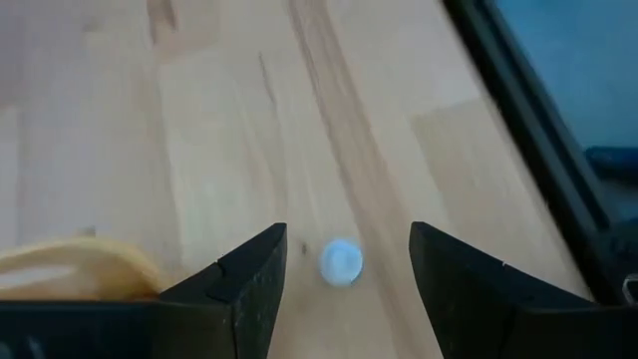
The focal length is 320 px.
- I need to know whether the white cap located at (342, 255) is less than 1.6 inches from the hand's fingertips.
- Yes.
